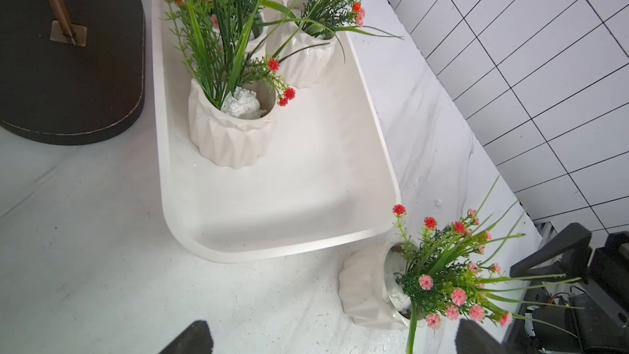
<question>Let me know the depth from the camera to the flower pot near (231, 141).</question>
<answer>About 0.25 metres</answer>
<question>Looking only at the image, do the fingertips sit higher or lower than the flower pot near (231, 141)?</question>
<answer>Lower</answer>
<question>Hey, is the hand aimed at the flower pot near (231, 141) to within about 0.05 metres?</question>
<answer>No</answer>
